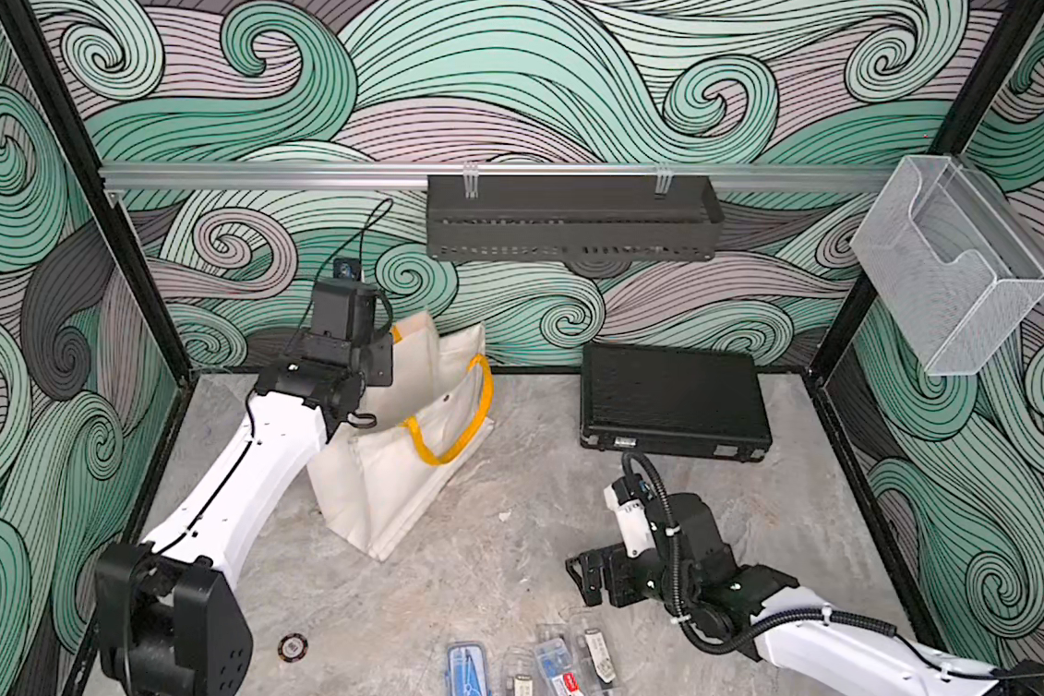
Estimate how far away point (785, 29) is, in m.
0.85
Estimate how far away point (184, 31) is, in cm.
83.7
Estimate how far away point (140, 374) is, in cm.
114.8
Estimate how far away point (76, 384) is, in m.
0.96
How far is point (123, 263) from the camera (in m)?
1.07
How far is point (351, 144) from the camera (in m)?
0.96
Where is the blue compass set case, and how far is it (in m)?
(470, 689), 0.851 m
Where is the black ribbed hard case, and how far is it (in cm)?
(623, 386), 114.3 cm
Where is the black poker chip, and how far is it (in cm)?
(294, 647), 90.1 cm
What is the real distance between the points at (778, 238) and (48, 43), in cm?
106.8
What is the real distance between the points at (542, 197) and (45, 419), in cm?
74.5
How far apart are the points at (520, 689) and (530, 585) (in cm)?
15.6
